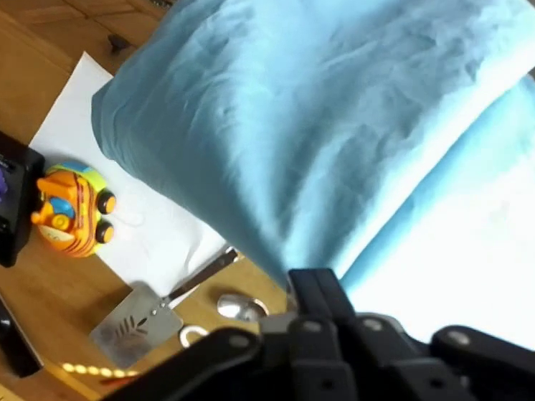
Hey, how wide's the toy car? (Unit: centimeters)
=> 8 centimetres
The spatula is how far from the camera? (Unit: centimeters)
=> 71 centimetres
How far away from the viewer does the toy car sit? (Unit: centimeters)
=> 62 centimetres
